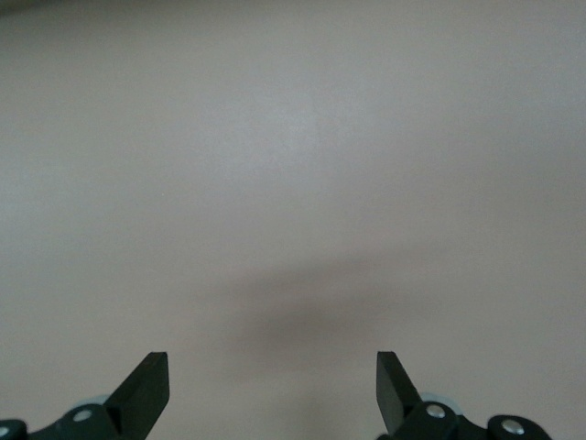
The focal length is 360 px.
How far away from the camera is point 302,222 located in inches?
22.92

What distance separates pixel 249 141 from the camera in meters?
0.571

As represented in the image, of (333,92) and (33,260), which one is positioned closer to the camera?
(333,92)

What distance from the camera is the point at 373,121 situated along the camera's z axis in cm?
56.2

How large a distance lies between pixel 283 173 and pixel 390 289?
0.260m

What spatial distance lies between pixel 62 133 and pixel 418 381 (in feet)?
2.389

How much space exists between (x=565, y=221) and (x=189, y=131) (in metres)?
0.626

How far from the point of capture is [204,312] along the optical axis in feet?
1.980

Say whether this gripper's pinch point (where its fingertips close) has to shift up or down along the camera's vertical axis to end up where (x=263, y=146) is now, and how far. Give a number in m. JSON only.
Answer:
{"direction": "up", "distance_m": 0.187}

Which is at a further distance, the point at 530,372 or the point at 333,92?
the point at 530,372

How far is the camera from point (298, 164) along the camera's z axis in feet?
1.878

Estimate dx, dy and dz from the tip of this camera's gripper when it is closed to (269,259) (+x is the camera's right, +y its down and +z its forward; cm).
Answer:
(-3.3, -0.3, 42.6)

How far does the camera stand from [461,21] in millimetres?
541

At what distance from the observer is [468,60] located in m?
0.547

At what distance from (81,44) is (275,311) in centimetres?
53.3

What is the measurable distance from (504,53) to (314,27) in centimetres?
29.8

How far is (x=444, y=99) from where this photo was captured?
0.555 m

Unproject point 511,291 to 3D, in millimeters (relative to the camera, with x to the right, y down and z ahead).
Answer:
(358, 113, 584)

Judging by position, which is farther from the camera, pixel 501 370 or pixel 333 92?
pixel 501 370

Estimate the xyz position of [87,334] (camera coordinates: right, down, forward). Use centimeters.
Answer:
(-36.4, 19.2, 61.5)

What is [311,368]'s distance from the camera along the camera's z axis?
609 millimetres

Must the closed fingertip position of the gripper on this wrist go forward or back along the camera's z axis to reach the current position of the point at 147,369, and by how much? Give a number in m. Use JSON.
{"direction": "back", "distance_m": 0.029}

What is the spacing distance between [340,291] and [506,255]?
0.917ft

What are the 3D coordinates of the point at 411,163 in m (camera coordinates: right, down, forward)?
(0.185, -0.097, 0.567)

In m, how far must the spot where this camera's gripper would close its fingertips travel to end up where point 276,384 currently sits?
0.499
